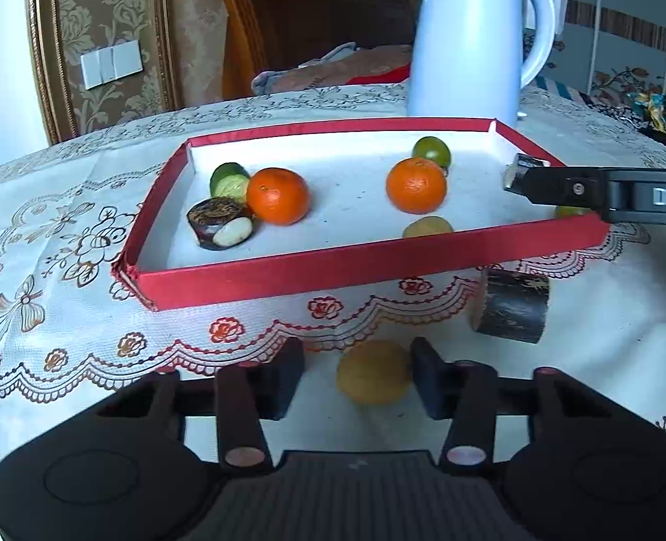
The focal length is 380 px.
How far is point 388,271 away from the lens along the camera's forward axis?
0.206 metres

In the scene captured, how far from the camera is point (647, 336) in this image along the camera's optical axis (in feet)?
0.532

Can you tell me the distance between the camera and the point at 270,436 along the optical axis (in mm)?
142

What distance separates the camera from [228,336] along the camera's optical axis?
7.29 inches

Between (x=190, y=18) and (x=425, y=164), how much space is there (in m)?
1.096

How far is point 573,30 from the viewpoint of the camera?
2335mm

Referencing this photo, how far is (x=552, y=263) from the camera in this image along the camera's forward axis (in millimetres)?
221

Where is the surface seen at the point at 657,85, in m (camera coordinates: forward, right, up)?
(2.122, 2.893, 1.641)

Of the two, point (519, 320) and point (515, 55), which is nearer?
point (519, 320)

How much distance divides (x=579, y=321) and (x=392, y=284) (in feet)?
0.368

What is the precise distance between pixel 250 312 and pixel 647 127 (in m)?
1.442

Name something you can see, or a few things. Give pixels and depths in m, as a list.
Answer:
- yellow fruit (374, 373): 0.136 m

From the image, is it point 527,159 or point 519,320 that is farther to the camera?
point 527,159

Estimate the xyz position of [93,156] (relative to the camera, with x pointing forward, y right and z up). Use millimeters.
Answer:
(408, -318, 145)

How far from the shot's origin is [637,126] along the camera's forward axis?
2.981 ft

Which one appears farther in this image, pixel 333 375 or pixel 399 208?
pixel 399 208

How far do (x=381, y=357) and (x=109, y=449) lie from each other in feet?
0.332

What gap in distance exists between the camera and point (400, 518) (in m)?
0.047
